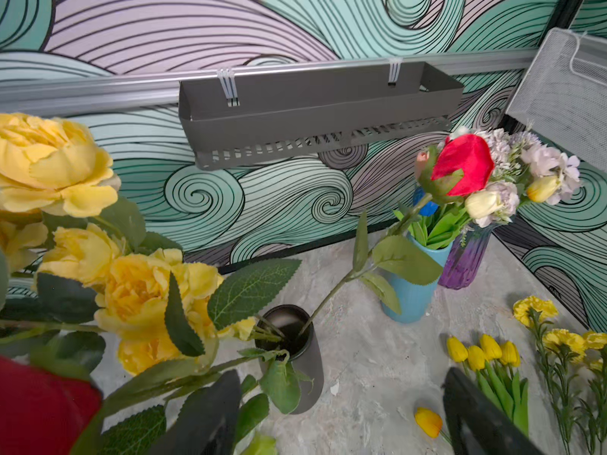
Question: sideways + vertical offset from gripper axis to the big yellow rose at column 48, row 169
(A) right 154 millimetres; down 55 millimetres
(B) left 154 millimetres; up 55 millimetres
(C) right 154 millimetres; up 55 millimetres
(D) left 154 millimetres; down 55 millimetres
Answer: (B)

Question: Please give the horizontal and the vertical move that line up the jaws with the grey basket at column 286, row 114.
(A) left 66 millimetres; up 68 millimetres
(B) right 66 millimetres; up 68 millimetres
(C) left 66 millimetres; down 68 millimetres
(D) right 66 millimetres; down 68 millimetres
Answer: (A)

Question: How far apart are the jaw tips and the blue vase?
(A) 836 millimetres
(B) 417 millimetres
Answer: (B)

Question: Is the big yellow rose at column 48, row 169 beyond where the jaws end up after a 40 millimetres advance along their pointing direction?
(A) Yes
(B) No
Answer: (A)

